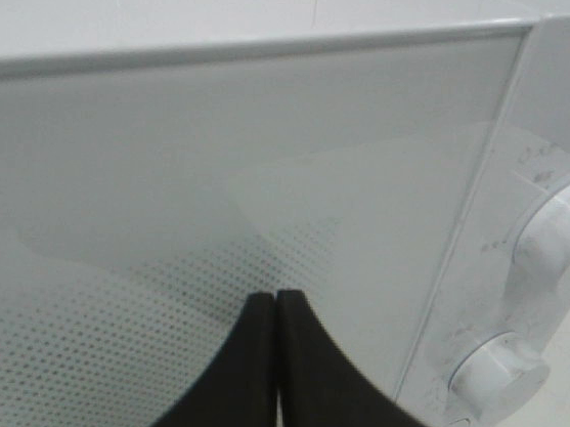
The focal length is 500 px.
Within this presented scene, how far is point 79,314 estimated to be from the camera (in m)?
0.11

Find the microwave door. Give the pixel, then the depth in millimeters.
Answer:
(154, 164), 97 millimeters

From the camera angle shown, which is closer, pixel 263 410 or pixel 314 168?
pixel 263 410

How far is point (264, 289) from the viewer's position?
12.9cm

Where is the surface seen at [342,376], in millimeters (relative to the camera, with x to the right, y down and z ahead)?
(9, 26, 82)

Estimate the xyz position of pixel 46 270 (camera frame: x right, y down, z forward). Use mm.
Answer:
(-46, 11, 98)

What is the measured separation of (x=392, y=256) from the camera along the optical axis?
14.9 cm

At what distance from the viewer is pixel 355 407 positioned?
0.07 meters

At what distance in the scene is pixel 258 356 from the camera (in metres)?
0.09

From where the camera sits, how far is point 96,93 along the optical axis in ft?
0.28

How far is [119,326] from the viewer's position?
0.372 feet

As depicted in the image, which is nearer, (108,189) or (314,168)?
(108,189)

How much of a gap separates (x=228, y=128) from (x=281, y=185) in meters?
0.02

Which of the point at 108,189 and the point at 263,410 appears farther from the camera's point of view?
the point at 108,189

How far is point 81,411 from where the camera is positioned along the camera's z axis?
121 mm

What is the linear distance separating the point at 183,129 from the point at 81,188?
2.2cm

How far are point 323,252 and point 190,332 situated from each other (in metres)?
0.04

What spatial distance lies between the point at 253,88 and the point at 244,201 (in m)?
0.03
